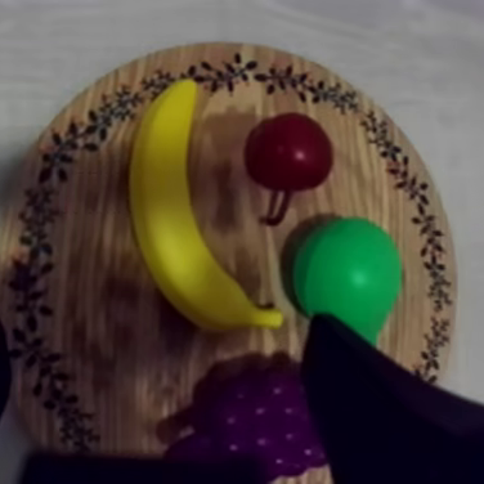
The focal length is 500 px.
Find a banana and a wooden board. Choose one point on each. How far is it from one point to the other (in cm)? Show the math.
Banana: at (200, 287), depth ≈ 25.4 cm
Wooden board: at (112, 357), depth ≈ 26.4 cm
Difference across the image ≈ 6.1 cm
Depth difference = 26.4 - 25.4 = 1.0 cm
Total distance = √(difference across the image² + depth difference²) = √(6.1² + 1.0²) = 6.2 cm
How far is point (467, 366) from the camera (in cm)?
32.8
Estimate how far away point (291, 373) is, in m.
0.249
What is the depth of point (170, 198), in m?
0.254
